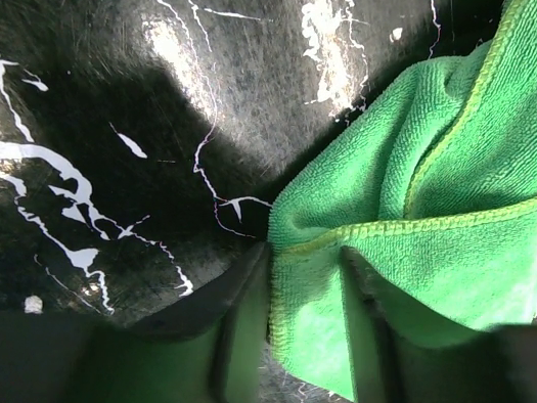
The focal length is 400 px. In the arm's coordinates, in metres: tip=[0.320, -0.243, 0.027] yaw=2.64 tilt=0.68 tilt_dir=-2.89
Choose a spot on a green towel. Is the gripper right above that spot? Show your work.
Green towel: at (468, 181)
Where the gripper would land: (305, 256)
Error right in the image ≈ 0.070 m
Error up in the image ≈ 0.022 m
Image right, in the arm's axes = (cos(yaw), sin(yaw)) = (cos(2.64), sin(2.64)) = (-0.877, 0.481)
Image up, in the arm's axes = (-sin(yaw), cos(yaw)) = (-0.481, -0.877)
Move = error right · image right + error up · image up = 0.070 · (-0.877, 0.481) + 0.022 · (-0.481, -0.877) = (-0.072, 0.014) m
Goal = tip + move = (0.320, -0.243) + (-0.072, 0.014) = (0.248, -0.229) m
Distance to move = √((-0.072)² + 0.014²) = 0.073 m
Lined up (within 0.02 m)? 0.073 ≥ 0.02, so no
